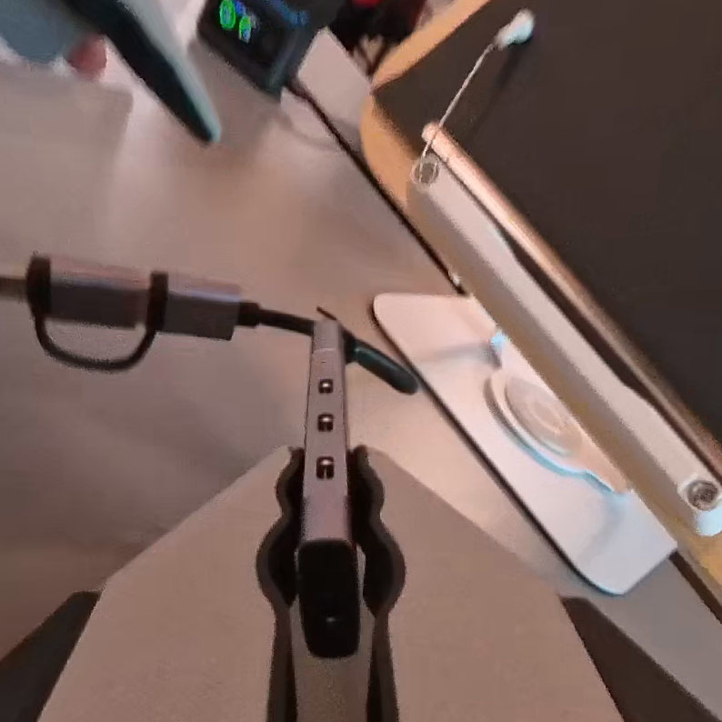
Operator: distance from camera to the green display @ x=251, y=25? Give it in metres.
Robot: 0.606 m.
Operator: farther from camera: the surface at x=61, y=686 or the slim grey hub @ x=324, y=455?
Robot: The slim grey hub @ x=324, y=455.
Operator: Where along the depth axis is the surface at x=347, y=321, counting from the camera? Give it in metres.
Robot: 0.434 m.
Operator: Depth reading at the surface at x=93, y=252? Give it in metres.
Robot: 0.334 m.
Operator: How far is the surface at x=458, y=334 from where the picture was taken? Give it in metres.
Robot: 0.506 m.
Operator: Figure out whether the surface at x=471, y=179 or the surface at x=606, y=466 is nearer the camera.
Robot: The surface at x=471, y=179.
